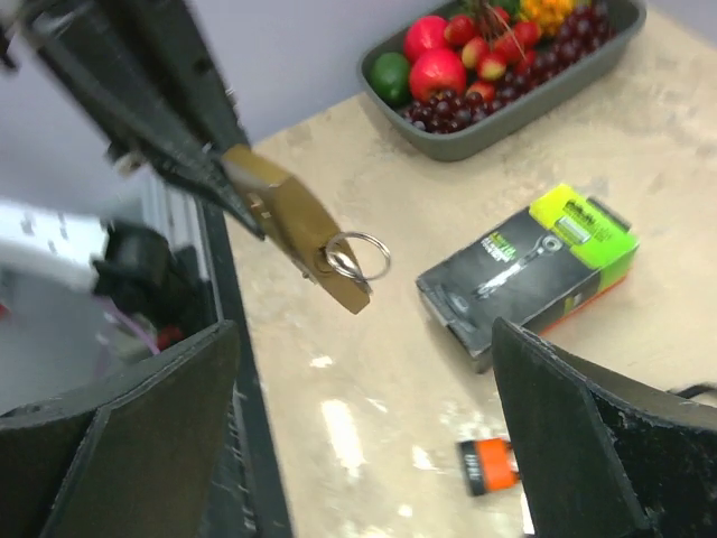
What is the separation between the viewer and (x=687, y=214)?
1.545 ft

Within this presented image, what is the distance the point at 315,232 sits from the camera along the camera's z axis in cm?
15.3

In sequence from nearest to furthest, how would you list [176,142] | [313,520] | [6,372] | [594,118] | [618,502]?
[618,502] < [176,142] < [313,520] < [594,118] < [6,372]

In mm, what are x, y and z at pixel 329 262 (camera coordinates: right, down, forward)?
(-14, -5, 161)

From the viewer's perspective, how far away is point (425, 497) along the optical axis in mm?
405

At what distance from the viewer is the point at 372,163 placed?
63.1 centimetres

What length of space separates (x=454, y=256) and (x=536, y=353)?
0.33m

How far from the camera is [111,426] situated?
0.07 m

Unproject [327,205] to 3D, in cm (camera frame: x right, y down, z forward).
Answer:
(-5.5, -9.7, 61.3)

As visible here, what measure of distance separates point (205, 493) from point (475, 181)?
1.697 feet

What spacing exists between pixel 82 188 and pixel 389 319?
57.8cm

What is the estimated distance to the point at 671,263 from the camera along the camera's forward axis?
1.476 ft

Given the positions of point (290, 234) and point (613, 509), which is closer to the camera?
point (613, 509)

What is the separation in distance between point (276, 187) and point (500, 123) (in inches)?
18.70

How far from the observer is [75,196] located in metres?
0.73

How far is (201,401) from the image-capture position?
0.379 ft

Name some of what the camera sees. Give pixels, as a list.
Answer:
- key ring (356, 258)

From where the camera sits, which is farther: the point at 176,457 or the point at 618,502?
the point at 176,457
